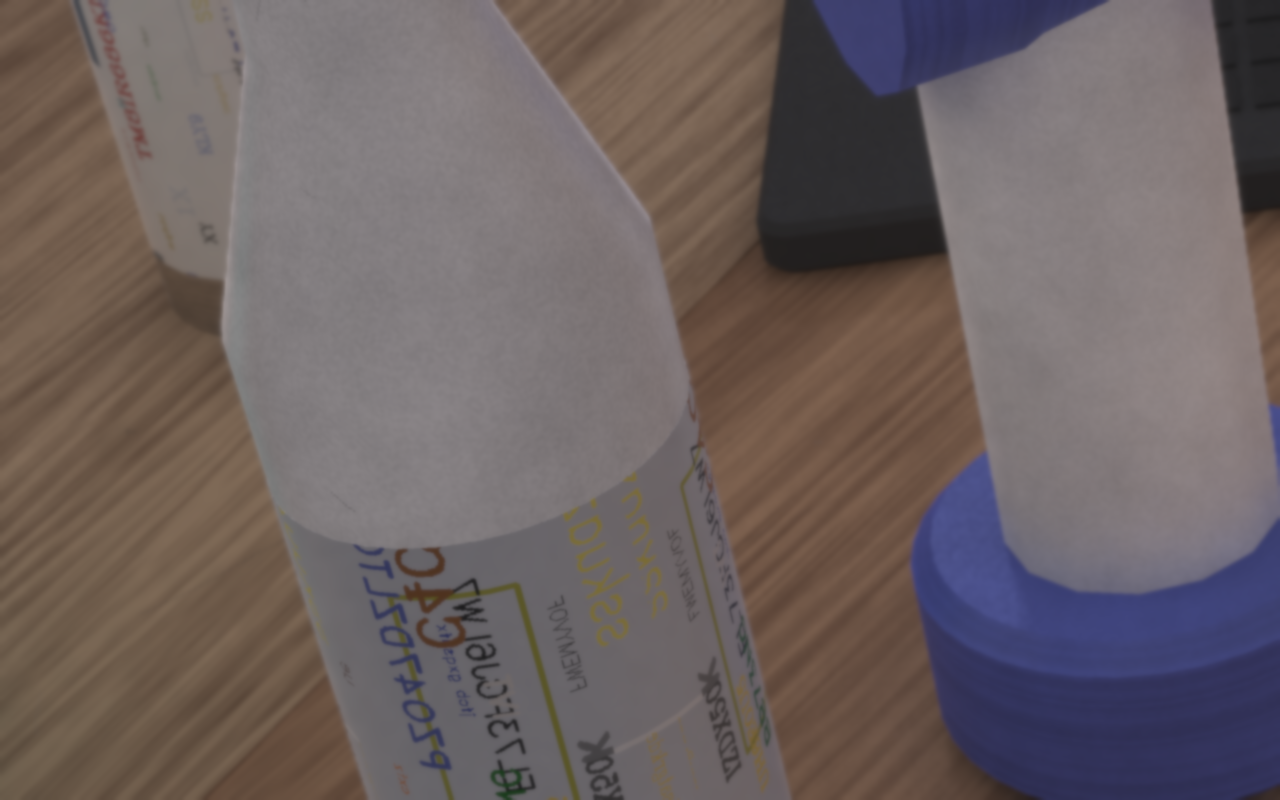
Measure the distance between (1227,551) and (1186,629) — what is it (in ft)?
0.057

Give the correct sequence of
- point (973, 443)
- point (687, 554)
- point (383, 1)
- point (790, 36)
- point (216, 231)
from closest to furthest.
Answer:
point (383, 1) < point (687, 554) < point (973, 443) < point (216, 231) < point (790, 36)

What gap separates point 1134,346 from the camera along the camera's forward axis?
0.546 meters

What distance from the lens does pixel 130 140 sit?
755mm

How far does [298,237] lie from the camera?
18.22 inches

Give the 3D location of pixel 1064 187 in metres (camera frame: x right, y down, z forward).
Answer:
(0.062, -0.031, 0.531)

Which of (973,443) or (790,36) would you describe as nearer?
(973,443)

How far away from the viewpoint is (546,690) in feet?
1.601

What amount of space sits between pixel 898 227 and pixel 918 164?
0.78 inches

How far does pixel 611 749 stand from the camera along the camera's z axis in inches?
19.50

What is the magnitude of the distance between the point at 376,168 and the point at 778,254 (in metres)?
0.292

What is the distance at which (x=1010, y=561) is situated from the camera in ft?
1.916

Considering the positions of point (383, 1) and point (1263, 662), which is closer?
point (383, 1)

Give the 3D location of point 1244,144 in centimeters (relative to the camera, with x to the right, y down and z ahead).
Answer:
(12.1, -5.1, 72.7)

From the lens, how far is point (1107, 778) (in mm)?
572

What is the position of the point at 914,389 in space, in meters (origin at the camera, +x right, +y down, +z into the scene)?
(0.053, -0.002, 0.699)

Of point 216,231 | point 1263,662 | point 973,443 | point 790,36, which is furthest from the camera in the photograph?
point 790,36

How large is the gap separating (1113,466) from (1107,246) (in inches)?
1.54

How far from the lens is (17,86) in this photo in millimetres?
902

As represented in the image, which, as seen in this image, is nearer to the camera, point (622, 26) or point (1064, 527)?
point (1064, 527)

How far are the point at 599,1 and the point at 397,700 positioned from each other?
403 mm

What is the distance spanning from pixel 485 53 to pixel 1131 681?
0.533ft

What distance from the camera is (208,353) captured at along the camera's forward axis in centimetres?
76.8
